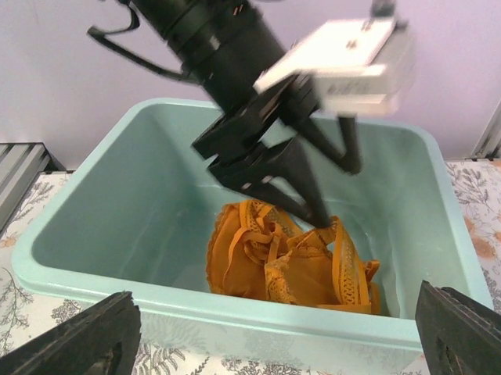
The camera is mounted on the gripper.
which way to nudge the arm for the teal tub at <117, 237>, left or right left
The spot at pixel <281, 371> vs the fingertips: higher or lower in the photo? lower
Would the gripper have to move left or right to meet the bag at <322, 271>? right
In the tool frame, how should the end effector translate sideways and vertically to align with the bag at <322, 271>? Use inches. right 1.4 in, down 5.3 in
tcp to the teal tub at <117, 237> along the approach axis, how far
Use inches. approx. 6.8 in
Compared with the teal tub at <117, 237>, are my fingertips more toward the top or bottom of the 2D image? bottom
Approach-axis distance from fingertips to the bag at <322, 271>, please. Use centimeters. approx. 18.6 cm
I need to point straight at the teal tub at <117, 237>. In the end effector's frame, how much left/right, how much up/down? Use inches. left 5.9 in, down 3.7 in
